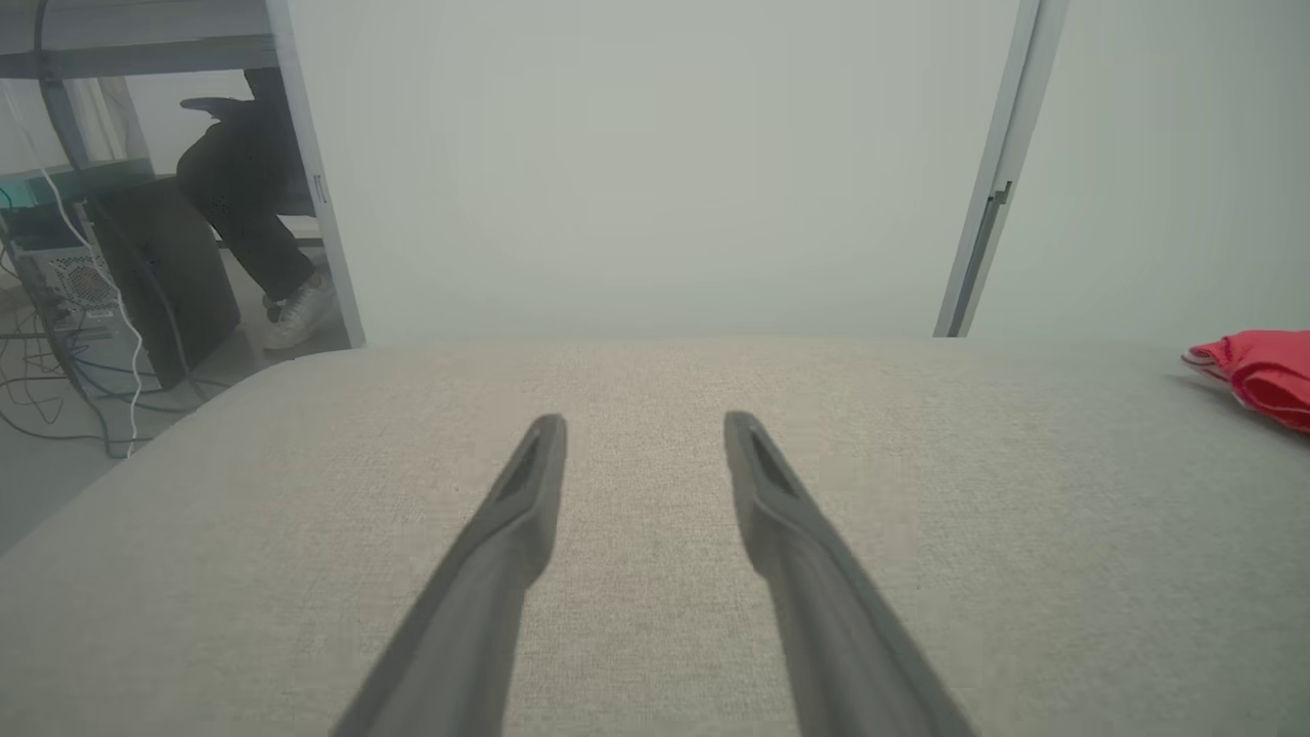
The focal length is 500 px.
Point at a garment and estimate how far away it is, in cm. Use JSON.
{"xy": [238, 165], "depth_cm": 126.7}
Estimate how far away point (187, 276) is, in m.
1.170
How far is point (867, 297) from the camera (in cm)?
81.3
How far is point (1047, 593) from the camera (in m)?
0.234
